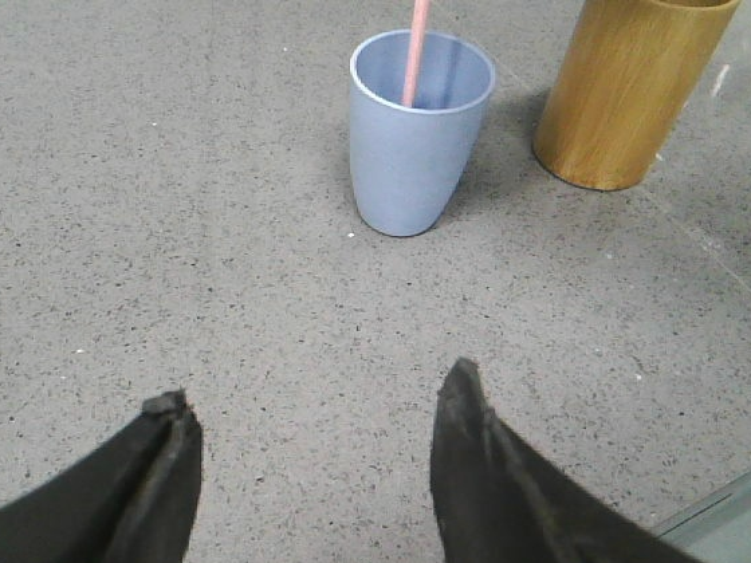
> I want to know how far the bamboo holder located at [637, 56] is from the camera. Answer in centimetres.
It's about 38.2 cm away.
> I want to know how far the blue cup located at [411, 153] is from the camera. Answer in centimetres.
It's about 35.2 cm away.
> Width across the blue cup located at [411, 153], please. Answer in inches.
Something like 2.7 in.
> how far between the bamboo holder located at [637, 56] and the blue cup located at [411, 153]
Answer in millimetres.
About 151 mm apart.
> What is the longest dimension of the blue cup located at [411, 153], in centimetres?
Roughly 10.4 cm.
